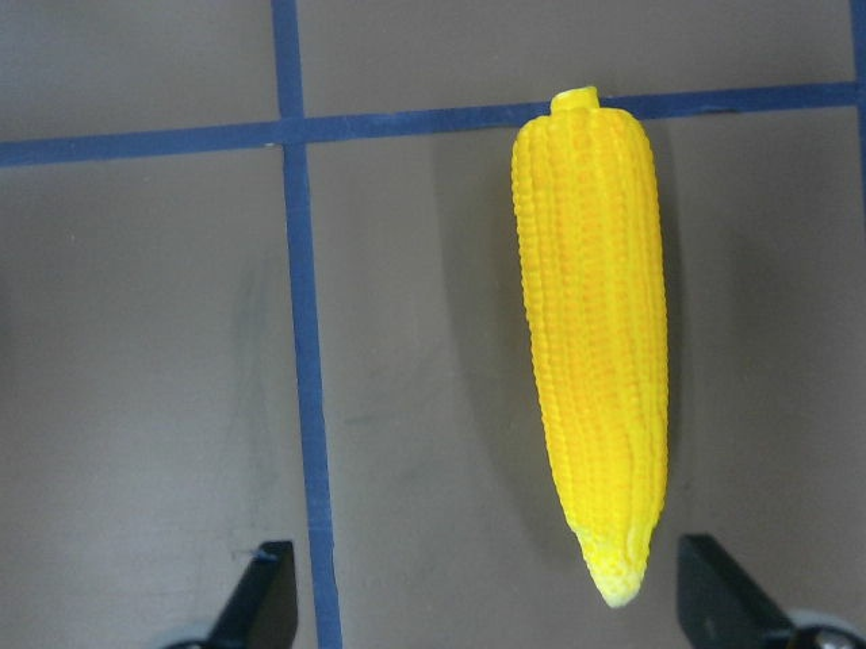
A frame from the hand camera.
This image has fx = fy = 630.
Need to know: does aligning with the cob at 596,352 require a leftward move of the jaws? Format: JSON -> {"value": false}
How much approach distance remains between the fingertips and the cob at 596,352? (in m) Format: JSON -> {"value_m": 0.062}
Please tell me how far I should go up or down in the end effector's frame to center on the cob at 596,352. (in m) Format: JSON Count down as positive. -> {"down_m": -0.042}
